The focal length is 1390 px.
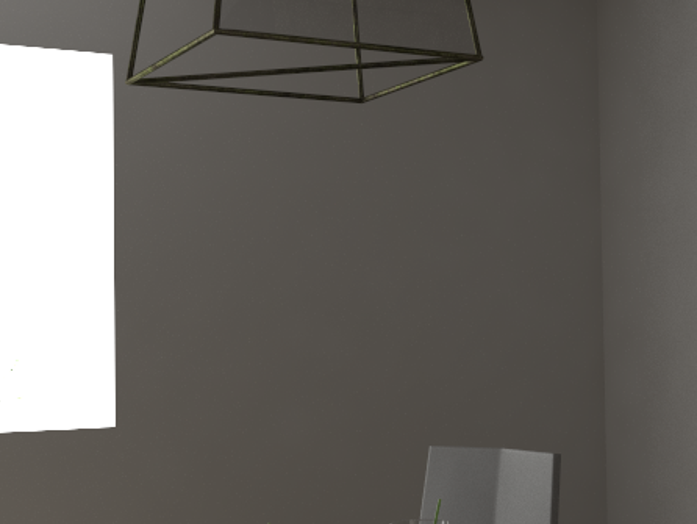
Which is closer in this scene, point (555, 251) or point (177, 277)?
point (177, 277)

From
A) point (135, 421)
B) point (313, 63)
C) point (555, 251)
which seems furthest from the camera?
point (555, 251)

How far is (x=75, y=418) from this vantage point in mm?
5112

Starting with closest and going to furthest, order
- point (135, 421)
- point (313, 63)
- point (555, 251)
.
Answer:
point (135, 421)
point (313, 63)
point (555, 251)

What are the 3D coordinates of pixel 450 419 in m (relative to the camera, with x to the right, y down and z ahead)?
(0.39, 0.60, 5.29)

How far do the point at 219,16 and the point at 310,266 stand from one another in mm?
3704

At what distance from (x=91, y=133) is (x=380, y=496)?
1.70 metres

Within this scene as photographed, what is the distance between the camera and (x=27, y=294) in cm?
507

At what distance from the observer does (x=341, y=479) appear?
200 inches

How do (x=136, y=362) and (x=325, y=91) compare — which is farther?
(x=325, y=91)

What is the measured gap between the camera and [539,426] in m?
5.46

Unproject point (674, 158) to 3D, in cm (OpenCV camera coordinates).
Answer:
(124, -39, 520)

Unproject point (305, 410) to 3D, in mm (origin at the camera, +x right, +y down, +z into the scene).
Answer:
(-152, 537, 5043)

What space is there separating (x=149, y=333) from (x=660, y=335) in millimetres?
1929

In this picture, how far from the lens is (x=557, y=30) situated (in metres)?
5.60

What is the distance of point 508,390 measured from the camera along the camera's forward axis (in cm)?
541

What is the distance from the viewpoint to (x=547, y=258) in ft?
18.1

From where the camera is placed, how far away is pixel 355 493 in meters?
5.11

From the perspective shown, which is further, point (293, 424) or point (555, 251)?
point (555, 251)

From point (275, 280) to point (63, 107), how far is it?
100cm

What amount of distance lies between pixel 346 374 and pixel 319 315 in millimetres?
242

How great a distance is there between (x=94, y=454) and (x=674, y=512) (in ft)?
7.05

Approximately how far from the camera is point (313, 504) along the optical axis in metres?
5.03
